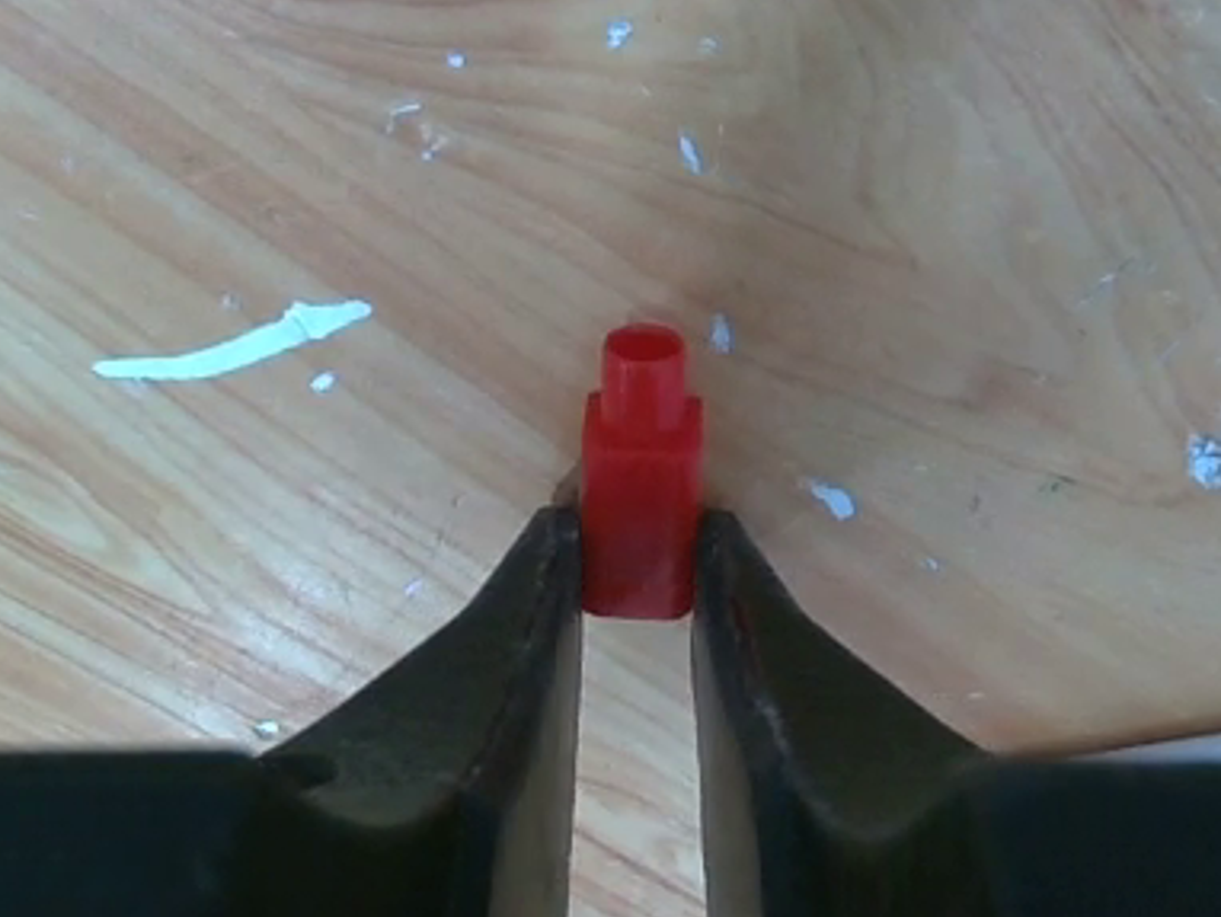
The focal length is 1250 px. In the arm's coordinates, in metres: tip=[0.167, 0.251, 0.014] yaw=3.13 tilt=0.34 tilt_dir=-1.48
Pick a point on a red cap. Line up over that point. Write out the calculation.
Red cap: at (640, 442)
Where the gripper would land: (596, 524)
Gap right in the picture ≈ 0.006 m
Gap up in the picture ≈ 0.018 m
Picture right, in the arm's axes = (cos(yaw), sin(yaw)) = (cos(3.13), sin(3.13)) = (-1.000, 0.012)
Picture up, in the arm's axes = (-sin(yaw), cos(yaw)) = (-0.012, -1.000)
Move = gap right × picture right + gap up × picture up = 0.006 × (-1.000, 0.012) + 0.018 × (-0.012, -1.000) = (-0.006, -0.018) m
Goal = tip + move = (0.167, 0.251) + (-0.006, -0.018) = (0.161, 0.233) m
Distance to move = √((-0.006)² + (-0.018)²) = 0.019 m
Lined up before moving (within 0.02 m)? 0.019 < 0.02, so yes
